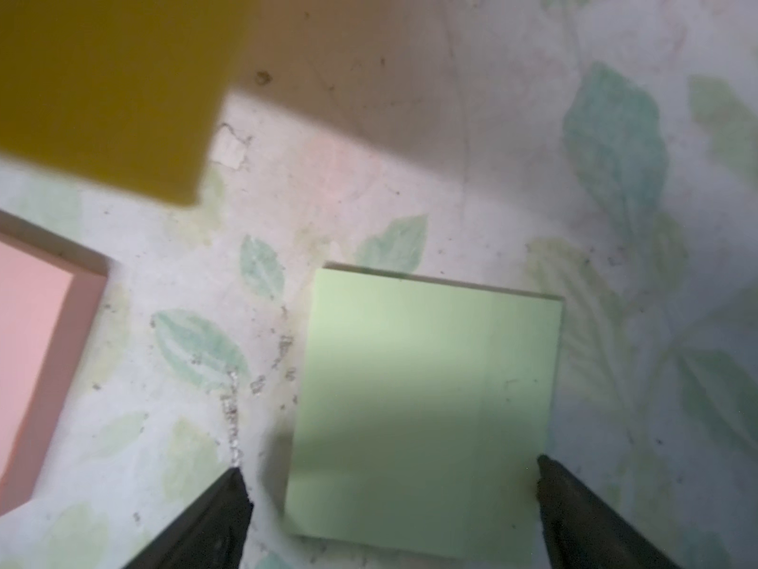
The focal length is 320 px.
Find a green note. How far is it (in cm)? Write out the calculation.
Position in the image: (428, 384)
Endpoints: (299, 401), (546, 433)
Size in pixels = √((546 − 299)² + (433 − 401)²) = 249 px
Physical size ≈ 8.0 cm
Depth = focal length × physical size / size in pixels = 320 × 8.0 / 249 = 10.3 cm
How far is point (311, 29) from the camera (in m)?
0.107
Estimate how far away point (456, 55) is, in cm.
10.4
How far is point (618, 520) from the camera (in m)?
0.069
